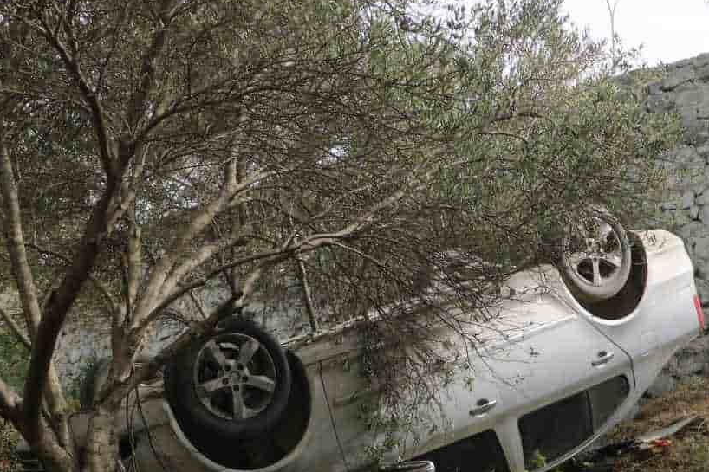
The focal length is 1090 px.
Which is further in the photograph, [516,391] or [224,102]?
[516,391]

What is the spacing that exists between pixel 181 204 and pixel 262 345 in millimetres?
2170

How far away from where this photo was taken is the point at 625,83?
504 inches

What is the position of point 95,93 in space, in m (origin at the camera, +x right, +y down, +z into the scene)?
(-1.37, -0.76, 6.03)

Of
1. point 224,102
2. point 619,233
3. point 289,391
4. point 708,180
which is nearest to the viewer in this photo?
point 224,102

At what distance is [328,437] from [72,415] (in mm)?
1817

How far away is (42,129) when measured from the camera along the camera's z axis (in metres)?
7.67

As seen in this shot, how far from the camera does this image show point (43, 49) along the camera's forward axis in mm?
6737

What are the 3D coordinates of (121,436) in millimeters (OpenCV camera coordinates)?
(-1662, 1447, 7999)

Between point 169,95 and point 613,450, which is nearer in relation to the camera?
point 169,95

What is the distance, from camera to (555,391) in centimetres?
857

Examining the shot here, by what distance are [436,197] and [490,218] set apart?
478mm

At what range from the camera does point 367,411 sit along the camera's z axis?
813 cm

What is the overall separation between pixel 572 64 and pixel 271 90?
14.8 ft

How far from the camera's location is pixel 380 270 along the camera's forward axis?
26.1 feet

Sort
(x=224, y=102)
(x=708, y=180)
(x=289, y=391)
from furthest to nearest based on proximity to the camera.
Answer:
(x=708, y=180) > (x=289, y=391) > (x=224, y=102)

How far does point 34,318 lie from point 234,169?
1792 mm

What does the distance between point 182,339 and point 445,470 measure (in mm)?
2655

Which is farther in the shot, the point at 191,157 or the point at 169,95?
the point at 191,157

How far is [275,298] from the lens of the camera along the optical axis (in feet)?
32.7

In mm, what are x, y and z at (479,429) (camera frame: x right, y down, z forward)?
(989, 1528, 8550)

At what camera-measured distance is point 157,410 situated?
788cm

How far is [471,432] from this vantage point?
8.52m
